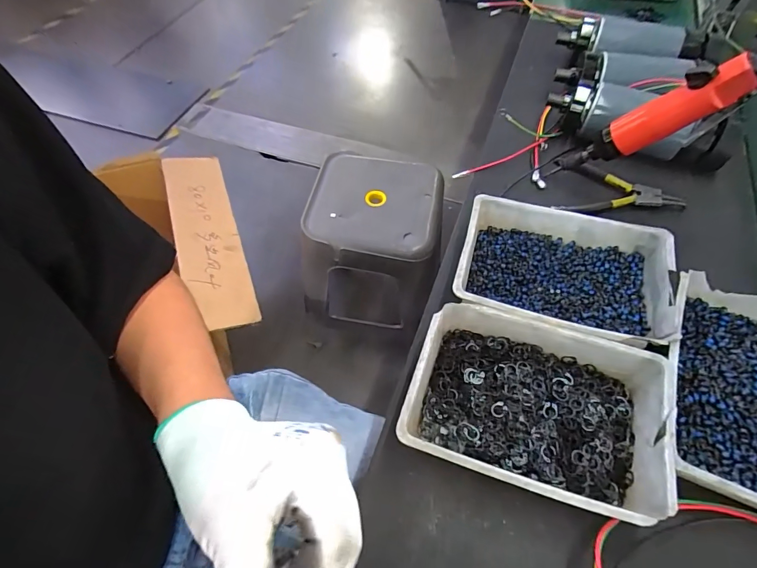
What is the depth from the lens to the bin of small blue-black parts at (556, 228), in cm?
42.3
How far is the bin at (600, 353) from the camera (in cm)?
35.2
